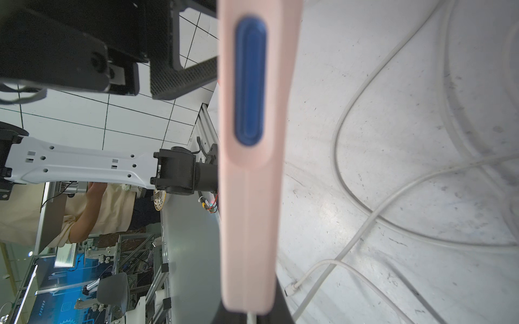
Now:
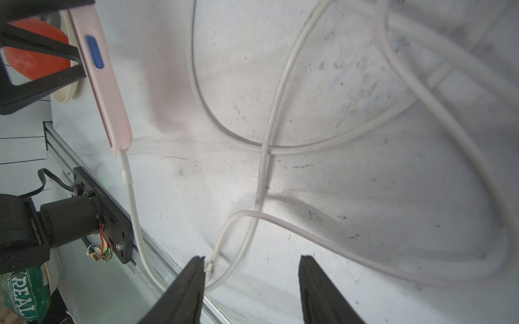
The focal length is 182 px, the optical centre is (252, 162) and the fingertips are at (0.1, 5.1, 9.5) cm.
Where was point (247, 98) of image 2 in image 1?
[372, 175]
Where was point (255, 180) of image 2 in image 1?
[353, 229]
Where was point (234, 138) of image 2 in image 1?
[349, 194]
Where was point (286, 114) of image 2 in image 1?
[399, 202]
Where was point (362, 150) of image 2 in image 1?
[453, 259]
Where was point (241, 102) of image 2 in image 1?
[365, 175]
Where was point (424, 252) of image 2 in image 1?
out of view
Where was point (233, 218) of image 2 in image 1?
[324, 244]
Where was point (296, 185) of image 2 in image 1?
[386, 251]
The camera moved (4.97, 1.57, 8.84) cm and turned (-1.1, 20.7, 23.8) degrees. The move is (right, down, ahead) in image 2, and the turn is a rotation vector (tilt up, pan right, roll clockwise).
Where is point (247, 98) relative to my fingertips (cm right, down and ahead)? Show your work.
Same point in image 1: (372, 175)
Lens distortion: small
Without the rotation = (372, 175) rotated by (1.1, -20.7, -23.8) degrees = (290, 140)
Shift in x = 290 - 247 = 43 px
Pixels from centre = 290 - 252 = 38 px
Depth = (focal length × move right - pixels from centre × move ahead) / shift = (182 × 4.97 - 38 × 8.84) / 43 = (904.54 - 335.92) / 43 = 568.62 / 43 = 13.2 cm
Right of the camera ≈ -0.3 cm
Down from the camera ≈ -4.3 cm
From the fingertips = (right, down, depth) - fingertips = (-0.3, -4.3, 13.2) - (0.1, 5.1, 9.5) = (-0.4, -9.4, 3.7) cm
Between the fingers? no
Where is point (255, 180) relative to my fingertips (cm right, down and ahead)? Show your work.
Same point in image 1: (353, 229)
Lens distortion: small
Without the rotation = (353, 229) rotated by (1.1, -20.7, -23.8) degrees = (294, 189)
Shift in x = 294 - 255 = 39 px
Pixels from centre = 294 - 252 = 42 px
Depth = (focal length × move right - pixels from centre × move ahead) / shift = (182 × 4.97 - 42 × 8.84) / 39 = (904.54 - 371.28) / 39 = 533.26 / 39 = 13.7 cm
Right of the camera = (x - centre x) × depth / focal length = (255 - 252) × 13.7 / 182 = 0.2 cm
Down from the camera = (y - centre y) × depth / focal length = (180 - 162) × 13.7 / 182 = 1.4 cm
From the fingertips = (right, down, depth) - fingertips = (0.2, 1.4, 13.7) - (0.1, 5.1, 9.5) = (0.1, -3.7, 4.2) cm
Between the fingers? no
